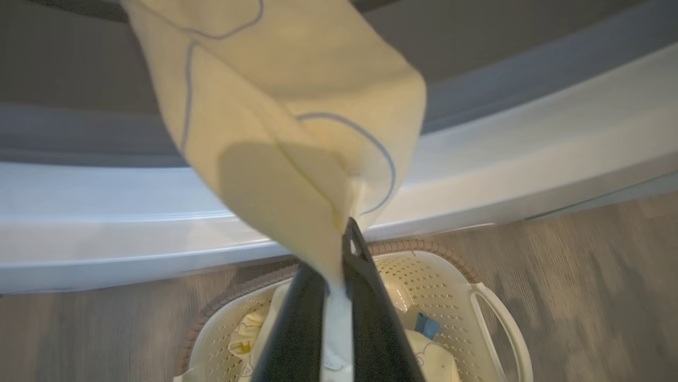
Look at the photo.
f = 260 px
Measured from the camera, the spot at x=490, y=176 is 0.151 metres away.
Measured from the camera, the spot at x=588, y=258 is 0.446 metres away.
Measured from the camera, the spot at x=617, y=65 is 0.081 metres away.
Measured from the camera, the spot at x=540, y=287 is 0.417 metres away.
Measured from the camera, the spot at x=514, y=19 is 0.077 metres away.
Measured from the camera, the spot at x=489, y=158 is 0.140 metres away.
